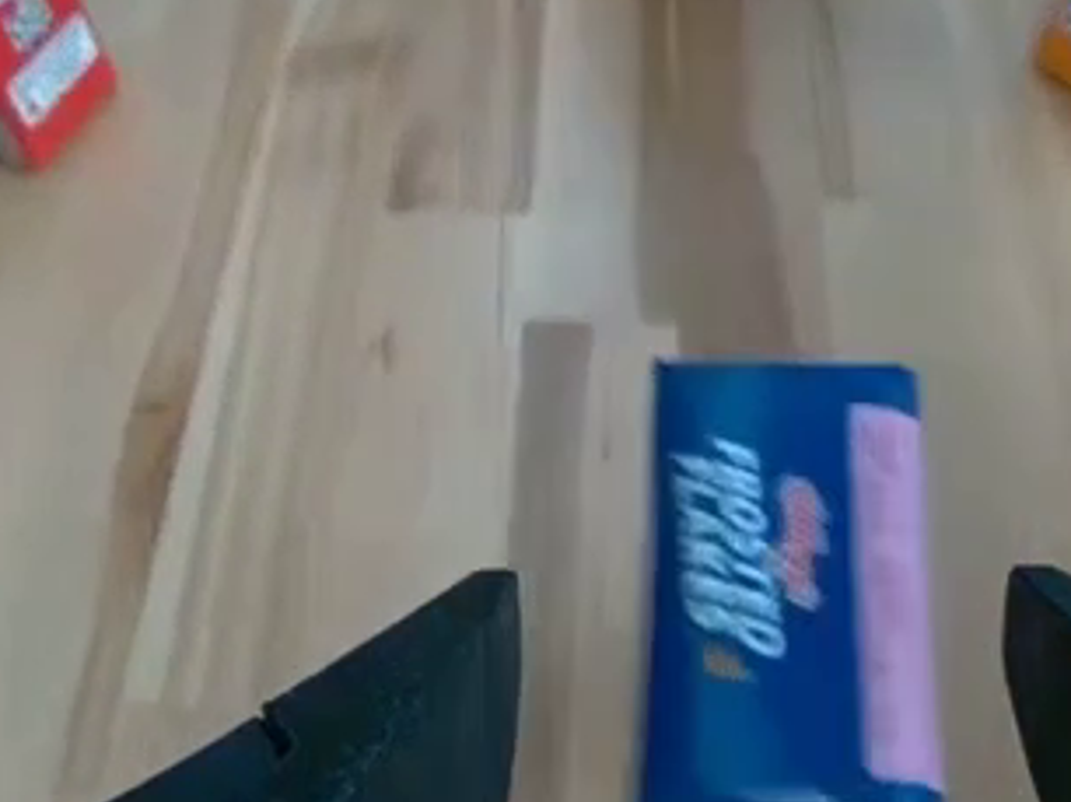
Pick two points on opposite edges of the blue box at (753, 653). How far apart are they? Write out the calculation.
Real size ~ 3.7 cm
Endpoints: (652, 653), (932, 653)
Apparent size = 932 - 652 = 280 px
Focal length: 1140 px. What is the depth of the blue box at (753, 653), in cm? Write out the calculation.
Depth = focal length * real size / apparent size = 1140 * 3.7 / 280 = 15.1 cm
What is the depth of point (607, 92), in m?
0.375
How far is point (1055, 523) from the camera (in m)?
0.300
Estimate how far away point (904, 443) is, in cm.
16.7
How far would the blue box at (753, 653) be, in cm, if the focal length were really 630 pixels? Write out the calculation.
Depth = focal length * real size / apparent size = 630 * 3.7 / 280 = 8.3 cm
